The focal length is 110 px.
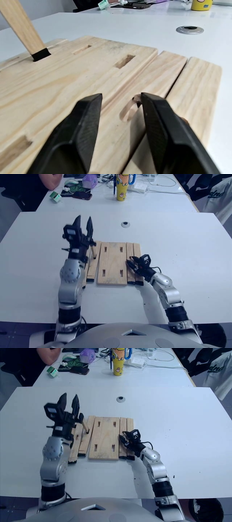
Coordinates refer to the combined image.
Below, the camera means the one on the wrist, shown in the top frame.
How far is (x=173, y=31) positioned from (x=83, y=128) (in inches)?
13.09

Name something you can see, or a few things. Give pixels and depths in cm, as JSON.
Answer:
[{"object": "board", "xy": [73, 73], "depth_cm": 14.4}, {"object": "stick", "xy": [24, 25], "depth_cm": 15.7}, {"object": "inner slat", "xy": [160, 69], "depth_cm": 13.8}, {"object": "outer slat", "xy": [199, 80], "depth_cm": 12.1}]

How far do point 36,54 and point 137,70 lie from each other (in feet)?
0.54

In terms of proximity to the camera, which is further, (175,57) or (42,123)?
(175,57)

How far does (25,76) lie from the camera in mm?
149

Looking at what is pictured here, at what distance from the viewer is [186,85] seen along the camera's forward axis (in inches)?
4.57

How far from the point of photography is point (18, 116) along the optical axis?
103 mm

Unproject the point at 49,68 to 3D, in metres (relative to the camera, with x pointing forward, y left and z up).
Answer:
(0.159, 0.097, 0.036)

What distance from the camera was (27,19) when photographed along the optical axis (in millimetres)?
158

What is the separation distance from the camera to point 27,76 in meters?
0.15

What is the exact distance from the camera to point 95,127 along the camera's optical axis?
0.08 metres

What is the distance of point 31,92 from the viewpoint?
124 millimetres

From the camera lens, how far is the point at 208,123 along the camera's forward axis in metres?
0.09

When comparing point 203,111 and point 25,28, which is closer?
point 203,111

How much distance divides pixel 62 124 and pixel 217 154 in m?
0.12

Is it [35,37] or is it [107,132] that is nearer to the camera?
[107,132]

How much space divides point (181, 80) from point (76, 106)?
0.11 metres

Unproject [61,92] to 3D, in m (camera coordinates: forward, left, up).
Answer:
(0.119, 0.060, 0.000)
